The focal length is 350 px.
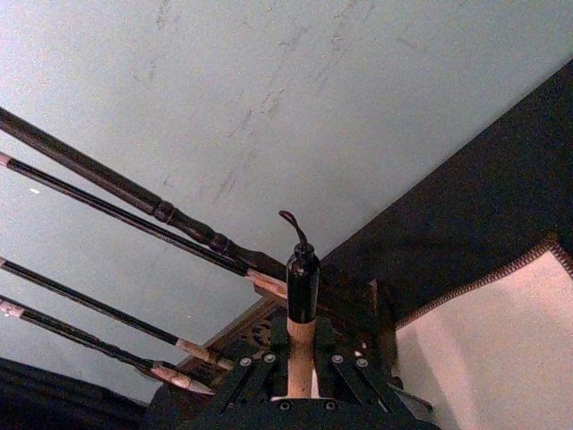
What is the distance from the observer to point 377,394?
0.114 metres

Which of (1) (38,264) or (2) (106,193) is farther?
(1) (38,264)

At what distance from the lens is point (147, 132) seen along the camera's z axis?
37.4cm

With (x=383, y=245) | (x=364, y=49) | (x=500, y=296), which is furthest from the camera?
(x=383, y=245)

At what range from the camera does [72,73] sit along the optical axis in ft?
1.112

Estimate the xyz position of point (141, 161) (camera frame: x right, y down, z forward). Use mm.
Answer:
(-164, -62, 403)

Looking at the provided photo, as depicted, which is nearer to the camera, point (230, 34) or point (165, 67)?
point (230, 34)

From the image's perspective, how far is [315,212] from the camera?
419 millimetres

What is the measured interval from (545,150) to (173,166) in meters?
0.347

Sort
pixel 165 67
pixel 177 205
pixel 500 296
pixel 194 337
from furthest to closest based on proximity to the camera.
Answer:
pixel 194 337 → pixel 177 205 → pixel 165 67 → pixel 500 296

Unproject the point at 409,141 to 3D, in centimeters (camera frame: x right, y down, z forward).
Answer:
(12.1, -7.1, 34.2)

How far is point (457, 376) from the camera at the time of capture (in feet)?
0.718

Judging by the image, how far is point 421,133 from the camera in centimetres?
33.4

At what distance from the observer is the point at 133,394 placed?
0.944 metres

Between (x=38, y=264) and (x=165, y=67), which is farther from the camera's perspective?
(x=38, y=264)

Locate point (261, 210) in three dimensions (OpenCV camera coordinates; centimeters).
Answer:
(-2.7, -0.6, 42.8)

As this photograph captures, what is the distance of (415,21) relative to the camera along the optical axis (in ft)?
0.894

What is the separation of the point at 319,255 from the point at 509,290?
0.894ft

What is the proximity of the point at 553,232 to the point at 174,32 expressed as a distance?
0.319 metres

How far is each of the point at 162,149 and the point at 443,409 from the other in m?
0.347

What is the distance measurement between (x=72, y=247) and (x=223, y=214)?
265 millimetres

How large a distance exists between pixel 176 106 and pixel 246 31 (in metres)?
0.104

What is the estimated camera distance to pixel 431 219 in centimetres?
31.3
